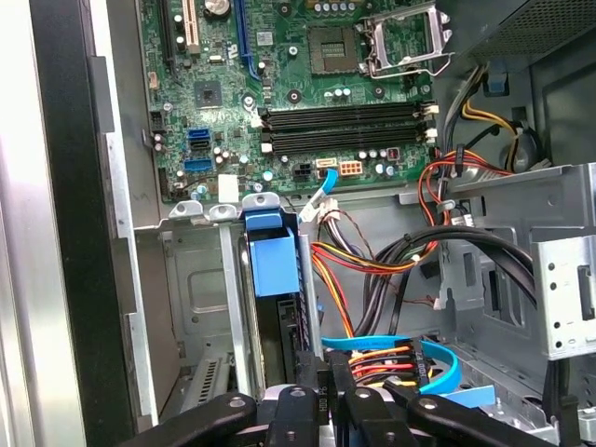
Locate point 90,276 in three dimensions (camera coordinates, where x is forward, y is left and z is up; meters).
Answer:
(0.150, 0.085, -0.020)

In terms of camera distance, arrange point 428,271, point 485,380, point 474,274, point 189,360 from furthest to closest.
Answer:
point 428,271 → point 189,360 → point 474,274 → point 485,380

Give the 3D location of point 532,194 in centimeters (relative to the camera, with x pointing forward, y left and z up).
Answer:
(23.3, -14.9, 2.1)

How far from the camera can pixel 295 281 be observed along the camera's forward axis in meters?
0.177

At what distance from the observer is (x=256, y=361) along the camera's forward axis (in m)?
0.181

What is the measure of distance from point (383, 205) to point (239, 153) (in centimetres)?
13.9

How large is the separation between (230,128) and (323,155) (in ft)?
0.273

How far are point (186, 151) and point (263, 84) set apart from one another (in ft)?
0.287

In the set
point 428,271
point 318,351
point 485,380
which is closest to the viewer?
point 318,351

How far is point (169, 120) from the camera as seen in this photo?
1.013 ft

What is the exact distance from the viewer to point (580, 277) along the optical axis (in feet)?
0.624

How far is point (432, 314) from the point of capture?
1.161 ft

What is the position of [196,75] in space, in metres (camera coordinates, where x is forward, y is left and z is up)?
(0.312, 0.086, 0.129)

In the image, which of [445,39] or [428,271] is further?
[428,271]

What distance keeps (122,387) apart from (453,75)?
1.190ft

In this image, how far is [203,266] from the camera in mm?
327

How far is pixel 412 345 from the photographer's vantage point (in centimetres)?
18.2

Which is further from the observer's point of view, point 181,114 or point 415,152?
point 415,152

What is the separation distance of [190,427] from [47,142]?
126 mm

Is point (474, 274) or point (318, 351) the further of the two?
point (474, 274)

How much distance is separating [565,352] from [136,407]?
0.692 feet

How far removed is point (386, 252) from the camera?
0.296 metres

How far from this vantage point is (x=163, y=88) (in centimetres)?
30.8
